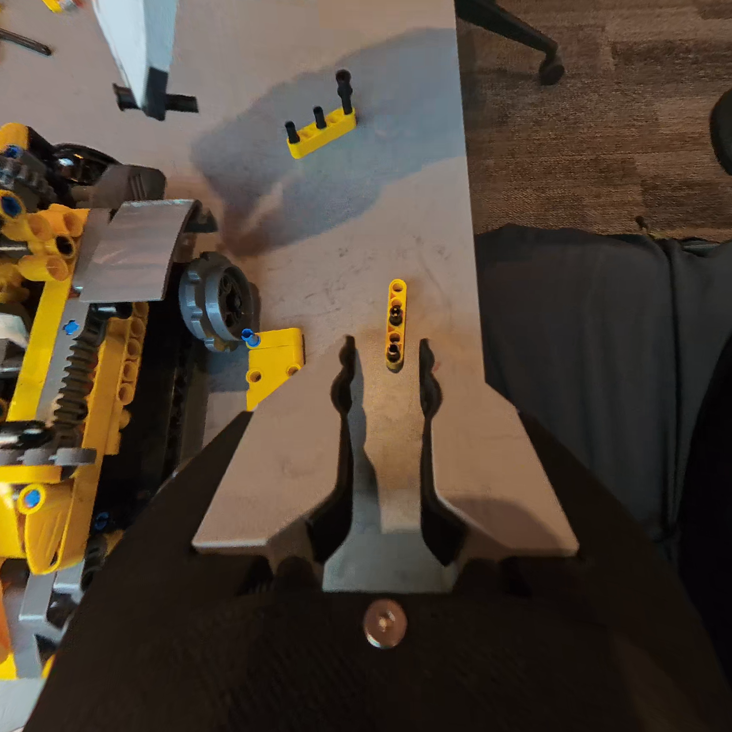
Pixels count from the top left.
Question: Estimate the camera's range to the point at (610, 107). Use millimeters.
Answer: Around 1010mm.

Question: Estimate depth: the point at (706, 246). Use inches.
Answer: 10.0in.

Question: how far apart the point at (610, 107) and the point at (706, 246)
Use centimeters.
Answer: Just about 110.6cm.

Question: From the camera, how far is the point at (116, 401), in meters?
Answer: Depth: 0.123m.

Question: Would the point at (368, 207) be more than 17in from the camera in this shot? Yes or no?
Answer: No

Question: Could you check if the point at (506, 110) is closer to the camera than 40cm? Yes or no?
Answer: No

